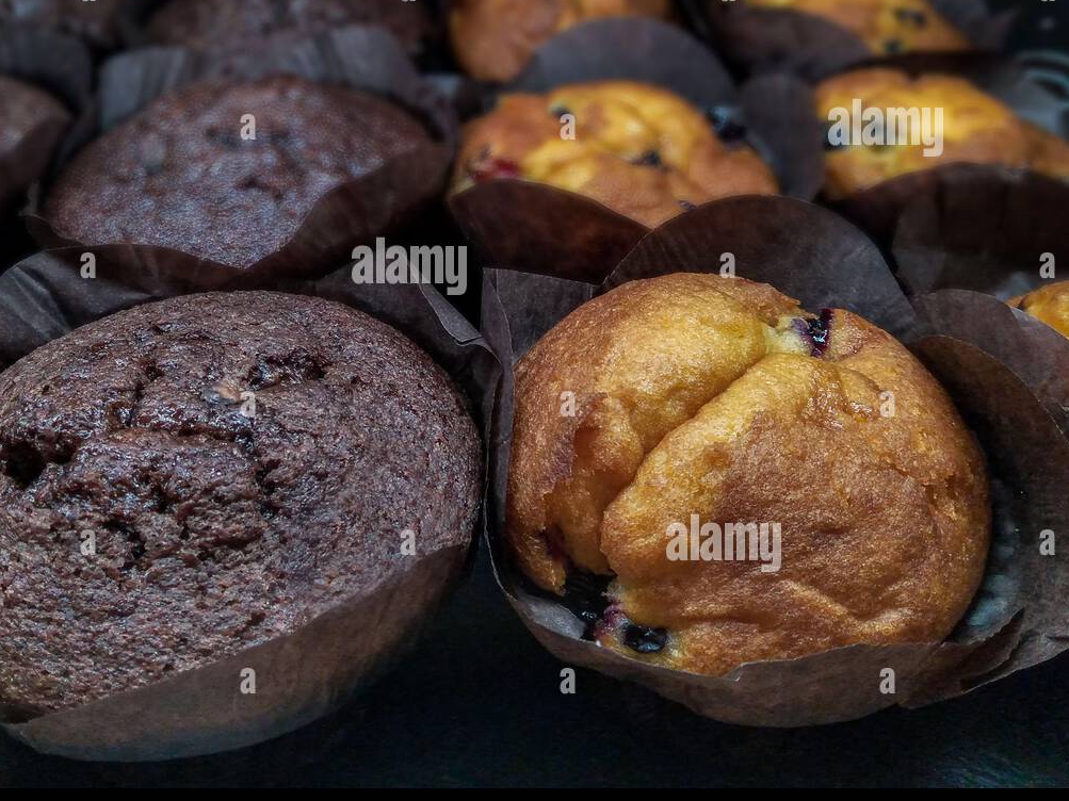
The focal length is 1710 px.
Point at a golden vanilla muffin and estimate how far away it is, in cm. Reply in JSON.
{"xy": [743, 477], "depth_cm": 24.6}
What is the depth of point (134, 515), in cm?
24.9
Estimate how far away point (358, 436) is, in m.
0.26
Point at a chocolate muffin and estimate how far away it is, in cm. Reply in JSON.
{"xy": [182, 492], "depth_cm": 25.1}
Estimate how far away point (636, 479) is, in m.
0.25
